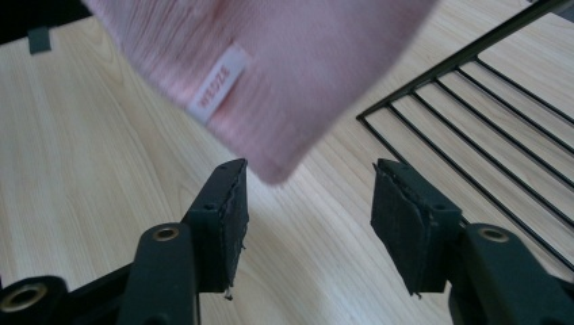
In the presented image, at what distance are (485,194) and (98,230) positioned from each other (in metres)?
0.295

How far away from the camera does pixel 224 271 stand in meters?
0.075

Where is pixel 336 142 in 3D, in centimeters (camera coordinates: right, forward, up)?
(4.4, 25.6, 1.8)

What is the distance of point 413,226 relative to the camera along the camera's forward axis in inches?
3.00

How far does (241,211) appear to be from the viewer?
0.096 m

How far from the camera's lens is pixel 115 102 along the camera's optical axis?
0.943 ft

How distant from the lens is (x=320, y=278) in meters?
0.196

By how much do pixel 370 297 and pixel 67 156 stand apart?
0.269 metres

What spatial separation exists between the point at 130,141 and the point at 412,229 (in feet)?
0.834

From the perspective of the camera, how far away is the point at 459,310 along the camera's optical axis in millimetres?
65

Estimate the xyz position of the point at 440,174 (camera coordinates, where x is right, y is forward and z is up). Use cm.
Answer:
(12.5, 23.6, -0.9)

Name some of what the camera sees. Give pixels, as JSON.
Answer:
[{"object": "small white label", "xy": [218, 84]}]

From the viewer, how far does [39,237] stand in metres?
0.213

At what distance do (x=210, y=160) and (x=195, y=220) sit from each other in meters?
0.183

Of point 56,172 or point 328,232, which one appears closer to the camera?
point 328,232

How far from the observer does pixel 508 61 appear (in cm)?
31.0

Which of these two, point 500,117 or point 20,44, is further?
point 20,44

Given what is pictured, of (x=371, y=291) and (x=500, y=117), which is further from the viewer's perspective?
(x=500, y=117)
